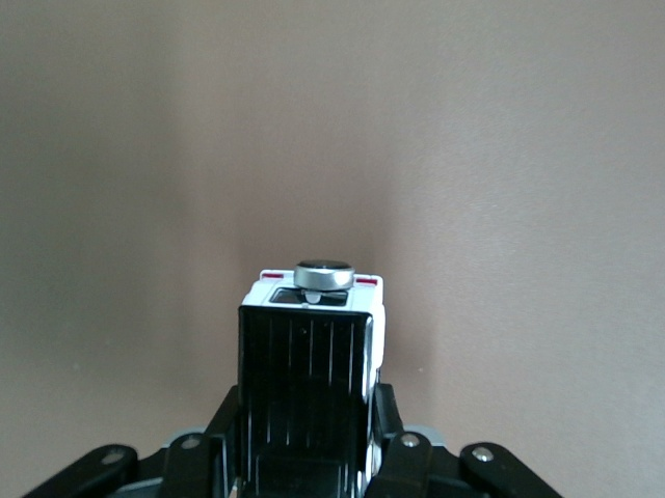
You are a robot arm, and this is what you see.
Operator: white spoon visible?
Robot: No.
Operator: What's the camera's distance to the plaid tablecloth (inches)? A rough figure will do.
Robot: This image doesn't seem to have a plaid tablecloth in it.
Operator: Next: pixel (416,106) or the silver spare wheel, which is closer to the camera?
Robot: Pretty sure it's the silver spare wheel.
